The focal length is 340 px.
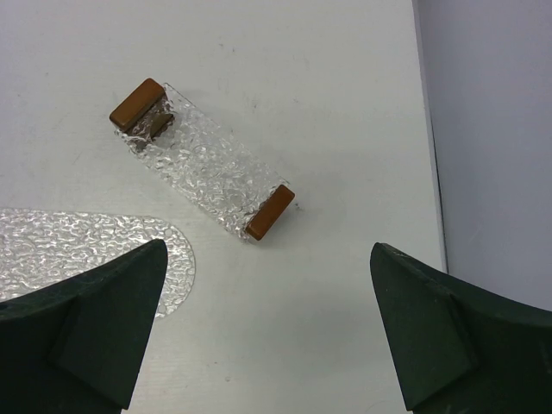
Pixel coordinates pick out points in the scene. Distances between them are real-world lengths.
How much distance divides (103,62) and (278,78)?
21.8 centimetres

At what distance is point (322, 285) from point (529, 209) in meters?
0.233

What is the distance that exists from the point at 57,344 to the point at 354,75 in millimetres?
462

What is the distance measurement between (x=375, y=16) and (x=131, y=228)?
434mm

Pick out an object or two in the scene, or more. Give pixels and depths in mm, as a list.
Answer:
- tray (208, 177): 407 mm

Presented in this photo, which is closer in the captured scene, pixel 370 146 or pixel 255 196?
pixel 255 196

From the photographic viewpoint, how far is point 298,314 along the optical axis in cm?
39.4

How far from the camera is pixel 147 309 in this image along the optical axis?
126mm

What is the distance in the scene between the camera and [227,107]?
42.5 centimetres

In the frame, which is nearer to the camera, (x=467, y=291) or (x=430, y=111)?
(x=467, y=291)

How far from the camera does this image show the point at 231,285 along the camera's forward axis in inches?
15.34

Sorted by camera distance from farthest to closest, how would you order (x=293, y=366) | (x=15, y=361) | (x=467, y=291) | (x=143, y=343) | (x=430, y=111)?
(x=430, y=111) > (x=293, y=366) > (x=143, y=343) > (x=467, y=291) > (x=15, y=361)

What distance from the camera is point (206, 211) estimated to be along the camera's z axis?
40.0 centimetres

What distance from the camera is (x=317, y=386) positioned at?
15.08 inches

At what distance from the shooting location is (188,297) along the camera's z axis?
0.381 meters

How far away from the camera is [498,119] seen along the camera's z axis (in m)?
0.384

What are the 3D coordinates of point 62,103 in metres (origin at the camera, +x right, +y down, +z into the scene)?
(-0.252, -0.122, 0.399)

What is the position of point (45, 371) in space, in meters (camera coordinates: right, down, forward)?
(-0.047, 0.034, 0.069)
